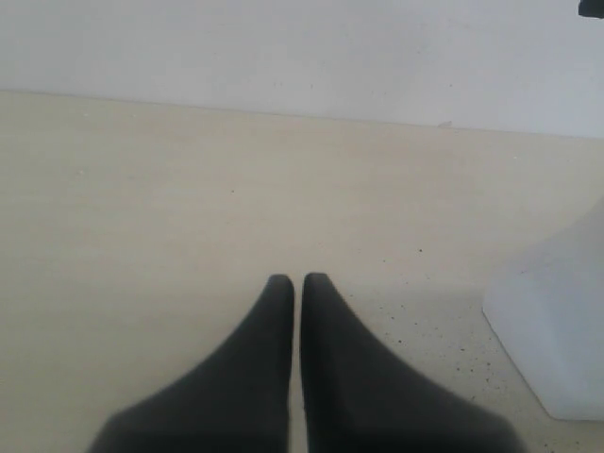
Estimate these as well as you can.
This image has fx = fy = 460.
what's the real distance the spot at (362, 354) to the spot at (79, 220)
A rough figure will do.
~41 cm
Please tell me the depth of the spot at (484, 130) as seen from the camera. A rough figure will do.
~75 cm
How far away does the spot at (79, 220) sit from the point where this was shot? A rough figure will do.
~43 cm
Find the distance between the spot at (362, 354) and the camera. A rough figure will do.
~8 cm
checking depth order, the spot at (351, 318) or the spot at (74, 78) nearer the camera?
the spot at (351, 318)
is the camera less than 100 cm away from the spot at (239, 235)
Reply YES or NO.
YES
